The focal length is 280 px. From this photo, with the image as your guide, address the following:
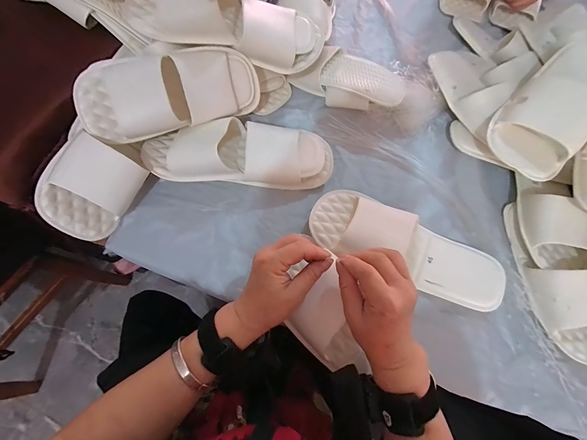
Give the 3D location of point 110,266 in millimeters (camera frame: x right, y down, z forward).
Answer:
(-627, 158, 942)

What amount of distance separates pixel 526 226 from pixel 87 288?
1333 mm

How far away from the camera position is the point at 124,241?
1.333 feet

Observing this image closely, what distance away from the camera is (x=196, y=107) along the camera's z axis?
40.2cm

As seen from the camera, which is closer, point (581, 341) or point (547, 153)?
point (581, 341)

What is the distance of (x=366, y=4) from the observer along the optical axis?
651 mm

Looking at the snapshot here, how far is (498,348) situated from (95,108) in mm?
620

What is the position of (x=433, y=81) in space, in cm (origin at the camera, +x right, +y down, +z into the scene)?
(25.1, -24.8, 49.2)

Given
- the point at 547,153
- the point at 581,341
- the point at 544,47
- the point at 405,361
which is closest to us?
the point at 405,361

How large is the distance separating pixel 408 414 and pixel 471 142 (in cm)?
42.6

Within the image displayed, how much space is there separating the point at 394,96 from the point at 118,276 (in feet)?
3.47

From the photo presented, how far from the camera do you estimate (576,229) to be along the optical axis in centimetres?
37.0

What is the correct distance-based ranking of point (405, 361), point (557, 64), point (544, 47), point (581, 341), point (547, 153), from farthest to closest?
point (544, 47) > point (557, 64) > point (547, 153) > point (581, 341) > point (405, 361)

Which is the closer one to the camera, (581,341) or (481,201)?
(581,341)

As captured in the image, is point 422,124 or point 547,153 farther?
point 422,124

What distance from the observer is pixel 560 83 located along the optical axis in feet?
1.27

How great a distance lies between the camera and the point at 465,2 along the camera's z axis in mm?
660

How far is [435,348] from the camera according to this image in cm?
36.5

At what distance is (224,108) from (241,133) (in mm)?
45

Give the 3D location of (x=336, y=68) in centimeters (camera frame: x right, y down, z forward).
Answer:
(7.9, -27.6, 50.2)

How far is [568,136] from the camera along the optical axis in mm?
382

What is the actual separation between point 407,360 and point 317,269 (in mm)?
127

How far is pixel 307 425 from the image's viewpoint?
36.2cm
